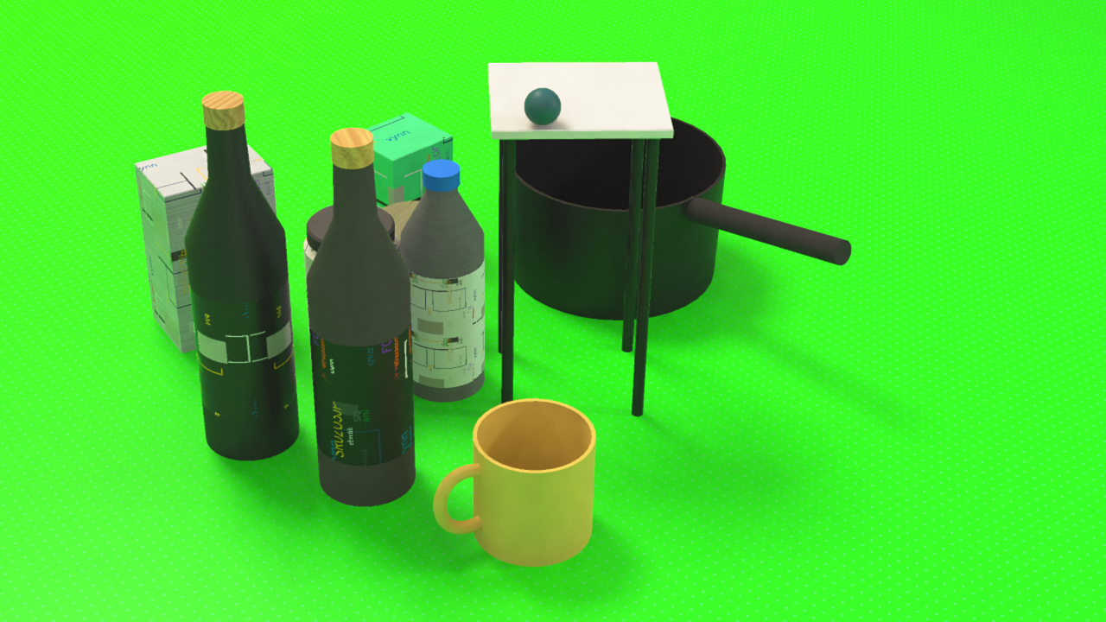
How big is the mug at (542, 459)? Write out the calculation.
Actual size ≈ 12.6 cm
Opposite edges: (490, 555), (571, 407)
Apparent size = √((571 − 490)² + (555 − 407)²) = 169 px
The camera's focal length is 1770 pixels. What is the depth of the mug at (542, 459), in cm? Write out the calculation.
Distance = focal length × actual size / apparent size = 1770 × 12.6 / 169 = 132.0 cm
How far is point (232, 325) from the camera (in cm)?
134.3
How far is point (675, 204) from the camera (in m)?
1.544
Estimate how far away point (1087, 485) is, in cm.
141.0
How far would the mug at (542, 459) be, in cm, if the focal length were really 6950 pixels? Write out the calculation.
Distance = focal length × actual size / apparent size = 6950 × 12.6 / 169 = 518.2 cm
